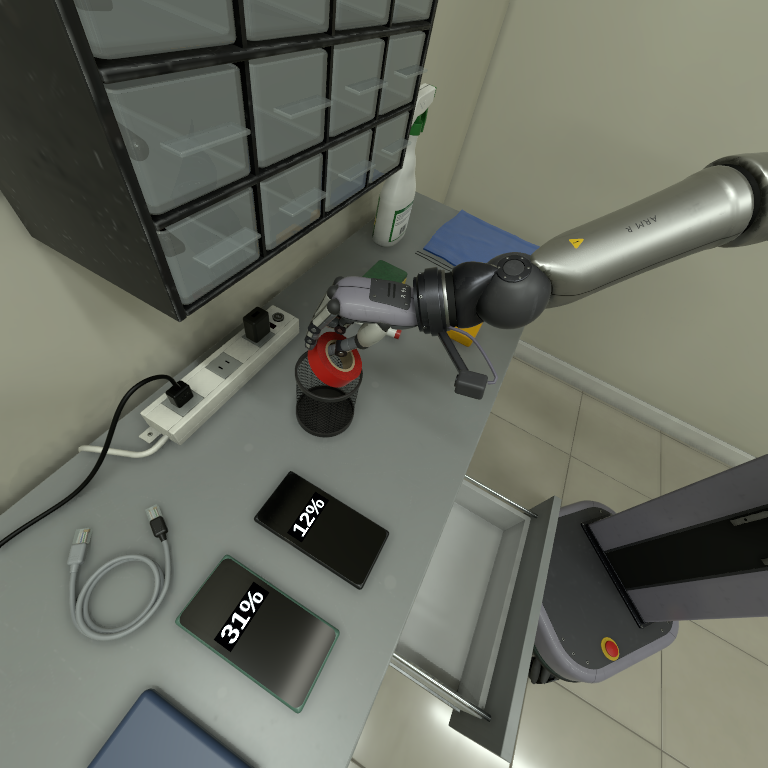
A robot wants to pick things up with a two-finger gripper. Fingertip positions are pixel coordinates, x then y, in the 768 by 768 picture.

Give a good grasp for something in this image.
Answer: [[118, 551], [138, 640]]

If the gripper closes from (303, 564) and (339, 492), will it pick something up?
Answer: Yes

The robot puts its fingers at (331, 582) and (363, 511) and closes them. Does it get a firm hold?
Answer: Yes

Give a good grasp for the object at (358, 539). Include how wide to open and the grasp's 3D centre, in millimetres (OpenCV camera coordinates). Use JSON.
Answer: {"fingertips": [[299, 565], [343, 495]], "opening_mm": 90, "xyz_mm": [-71, 169, 410]}

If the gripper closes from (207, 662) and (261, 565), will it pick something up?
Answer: Yes

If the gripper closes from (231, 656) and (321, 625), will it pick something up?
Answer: No

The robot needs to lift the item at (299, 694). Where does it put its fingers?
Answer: [[250, 692], [302, 595]]

